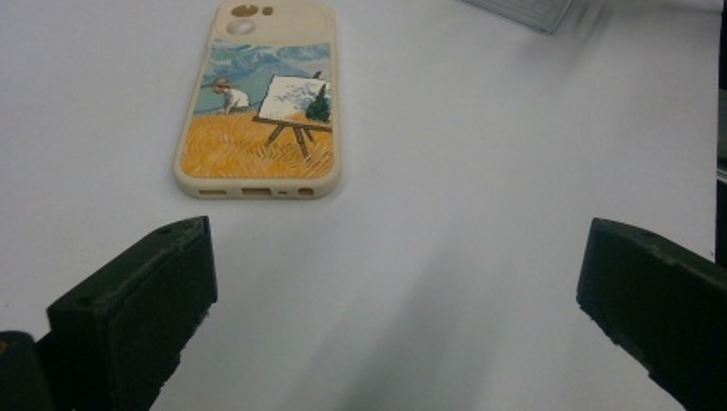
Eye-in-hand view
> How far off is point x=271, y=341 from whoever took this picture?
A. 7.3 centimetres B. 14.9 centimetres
B
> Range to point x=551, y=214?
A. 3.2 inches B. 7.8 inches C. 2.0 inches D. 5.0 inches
B
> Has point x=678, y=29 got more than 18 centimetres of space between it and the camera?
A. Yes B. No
A
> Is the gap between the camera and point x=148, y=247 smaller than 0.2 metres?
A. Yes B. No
A
